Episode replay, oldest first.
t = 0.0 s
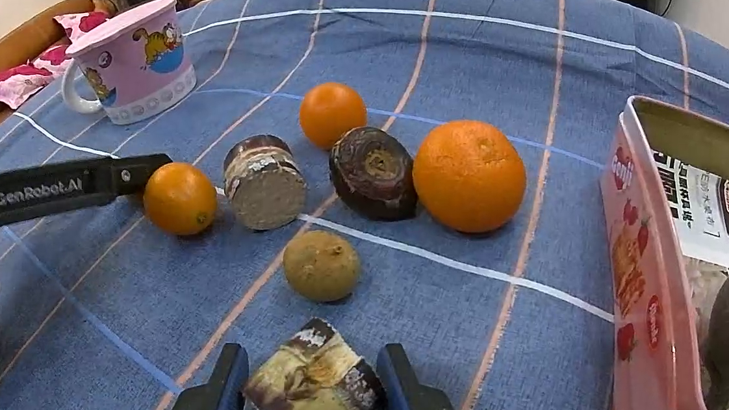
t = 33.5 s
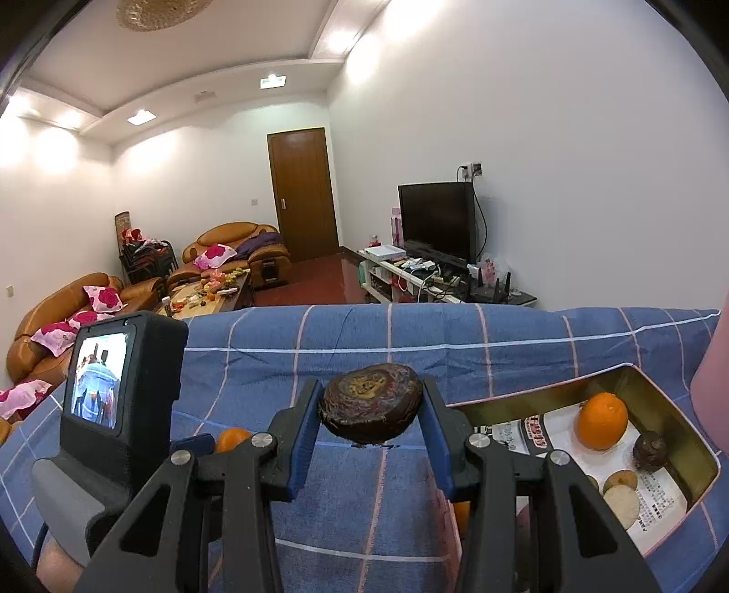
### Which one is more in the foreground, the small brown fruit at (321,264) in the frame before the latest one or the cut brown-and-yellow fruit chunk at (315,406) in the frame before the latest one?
The cut brown-and-yellow fruit chunk.

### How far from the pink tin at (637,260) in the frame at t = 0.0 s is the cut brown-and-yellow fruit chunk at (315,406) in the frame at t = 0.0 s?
11.7 centimetres.

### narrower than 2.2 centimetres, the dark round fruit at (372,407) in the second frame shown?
No.

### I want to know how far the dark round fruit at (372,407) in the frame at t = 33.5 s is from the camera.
9.5 centimetres.

